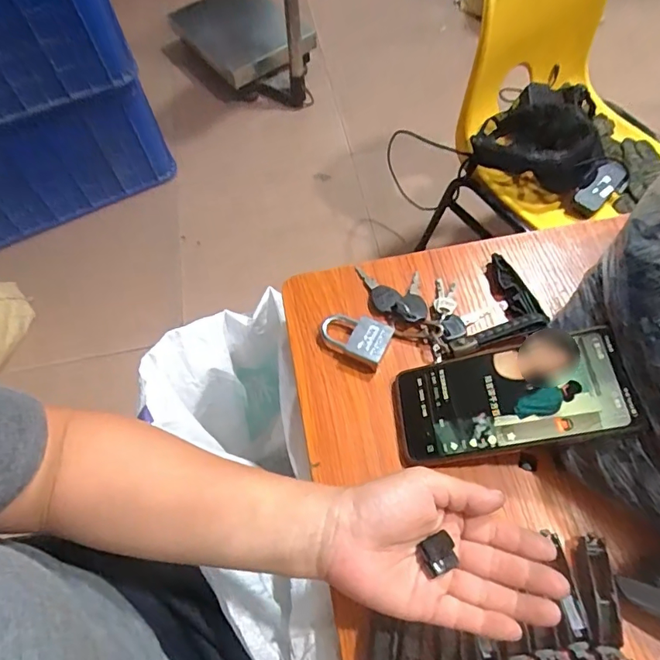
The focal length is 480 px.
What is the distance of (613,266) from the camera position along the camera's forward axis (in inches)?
14.73

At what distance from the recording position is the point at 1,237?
48.68 inches

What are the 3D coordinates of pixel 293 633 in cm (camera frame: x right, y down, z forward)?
(-2.7, 22.7, 36.2)

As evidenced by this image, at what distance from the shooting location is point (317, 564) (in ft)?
0.916

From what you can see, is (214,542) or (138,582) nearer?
(214,542)

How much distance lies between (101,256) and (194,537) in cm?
117.4

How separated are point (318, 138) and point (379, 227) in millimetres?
372

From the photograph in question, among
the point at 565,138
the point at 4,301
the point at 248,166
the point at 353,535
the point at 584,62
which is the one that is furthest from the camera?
the point at 248,166

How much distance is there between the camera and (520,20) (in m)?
0.865

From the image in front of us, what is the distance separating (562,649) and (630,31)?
194.4 centimetres

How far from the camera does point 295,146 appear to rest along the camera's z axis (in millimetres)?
1458

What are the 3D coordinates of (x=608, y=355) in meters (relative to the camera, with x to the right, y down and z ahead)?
(0.200, 0.019, 0.349)

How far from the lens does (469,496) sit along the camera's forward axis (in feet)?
0.974

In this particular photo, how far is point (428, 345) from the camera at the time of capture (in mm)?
428

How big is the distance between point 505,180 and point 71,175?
1.070m

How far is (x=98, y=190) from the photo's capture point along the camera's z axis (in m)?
1.329

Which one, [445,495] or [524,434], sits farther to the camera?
[524,434]

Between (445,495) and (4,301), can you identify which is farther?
(4,301)

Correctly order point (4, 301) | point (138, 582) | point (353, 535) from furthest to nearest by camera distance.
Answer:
point (4, 301) → point (138, 582) → point (353, 535)

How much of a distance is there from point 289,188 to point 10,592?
1356 mm

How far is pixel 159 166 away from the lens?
137.2cm

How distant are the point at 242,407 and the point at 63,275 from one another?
0.944 metres

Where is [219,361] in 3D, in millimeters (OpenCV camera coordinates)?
(-119, 34, 523)
